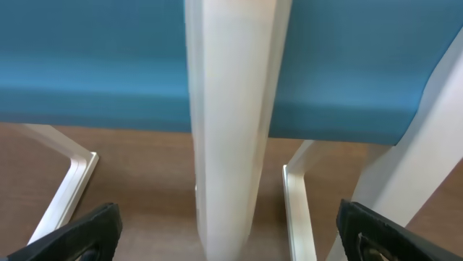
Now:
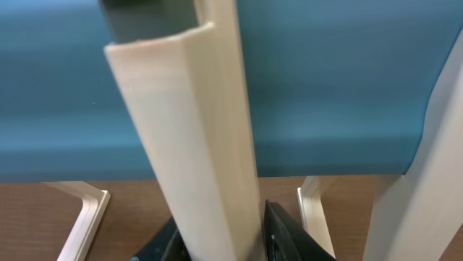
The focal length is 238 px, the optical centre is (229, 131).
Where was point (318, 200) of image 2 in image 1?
[302, 177]
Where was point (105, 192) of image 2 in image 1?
[94, 154]
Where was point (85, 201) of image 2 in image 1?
[74, 161]
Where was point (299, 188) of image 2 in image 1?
[284, 165]
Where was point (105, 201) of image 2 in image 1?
[93, 163]
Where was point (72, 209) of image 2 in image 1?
[59, 169]
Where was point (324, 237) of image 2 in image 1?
[303, 210]
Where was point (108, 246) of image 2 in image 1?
[96, 205]
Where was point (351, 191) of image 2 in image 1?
[332, 171]
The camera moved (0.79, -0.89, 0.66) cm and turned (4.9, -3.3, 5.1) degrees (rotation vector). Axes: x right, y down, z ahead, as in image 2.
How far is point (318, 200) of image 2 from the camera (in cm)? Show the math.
Same point in image 1: (302, 177)
Lens distortion: small
With the camera's turn undone = (302, 177) rotated by (-4.9, 3.3, -5.1) degrees = (324, 192)
Parallax in y = 192 - 200 = -8 px, too small to triangulate
Depth by eye ≈ 30.1 cm
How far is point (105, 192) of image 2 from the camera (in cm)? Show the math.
Same point in image 1: (94, 154)
Lens distortion: small
With the camera's turn undone = (94, 154) rotated by (-4.9, 3.3, -5.1) degrees = (113, 185)
Parallax in x = 113 - 105 = 8 px, too small to triangulate
Depth by eye ≈ 34.3 cm
